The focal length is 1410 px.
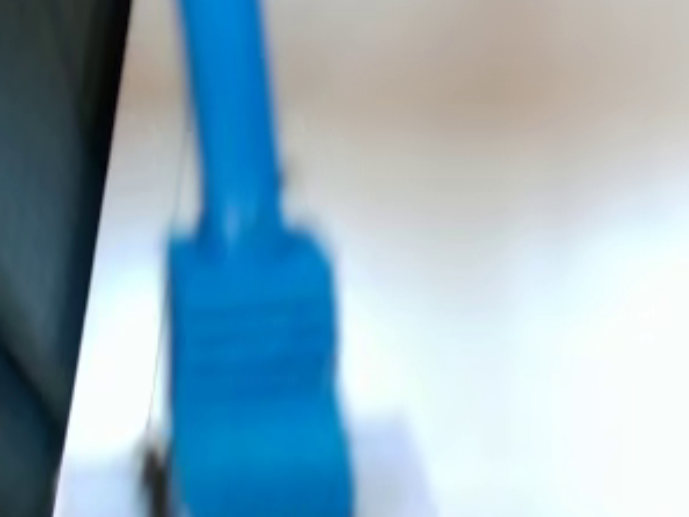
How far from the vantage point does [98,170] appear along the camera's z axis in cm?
188.7

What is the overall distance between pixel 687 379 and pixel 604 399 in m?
0.103

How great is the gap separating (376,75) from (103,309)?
53.2 cm

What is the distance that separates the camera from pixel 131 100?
193.6cm

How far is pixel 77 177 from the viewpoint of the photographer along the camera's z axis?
1760 millimetres

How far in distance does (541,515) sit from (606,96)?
594mm

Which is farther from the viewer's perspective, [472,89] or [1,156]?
[472,89]

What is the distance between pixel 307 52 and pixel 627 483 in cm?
74.9

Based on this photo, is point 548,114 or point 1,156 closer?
point 1,156

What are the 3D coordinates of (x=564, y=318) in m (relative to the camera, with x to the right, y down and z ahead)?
(0.275, 0.074, 1.808)

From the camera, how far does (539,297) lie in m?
1.824

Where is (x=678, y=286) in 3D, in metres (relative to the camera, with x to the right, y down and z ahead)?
(0.416, 0.033, 1.816)

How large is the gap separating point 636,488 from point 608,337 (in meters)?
0.189

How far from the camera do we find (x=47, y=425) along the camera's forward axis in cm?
174.1

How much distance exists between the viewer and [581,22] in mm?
2017

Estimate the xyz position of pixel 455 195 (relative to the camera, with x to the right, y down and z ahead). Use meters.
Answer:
(0.149, -0.084, 1.901)

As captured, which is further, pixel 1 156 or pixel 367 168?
pixel 367 168

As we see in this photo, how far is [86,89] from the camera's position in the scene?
1.833 m

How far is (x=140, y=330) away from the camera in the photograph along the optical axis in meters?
1.759

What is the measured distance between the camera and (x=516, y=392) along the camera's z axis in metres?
1.768

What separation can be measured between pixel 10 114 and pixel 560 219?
0.767m
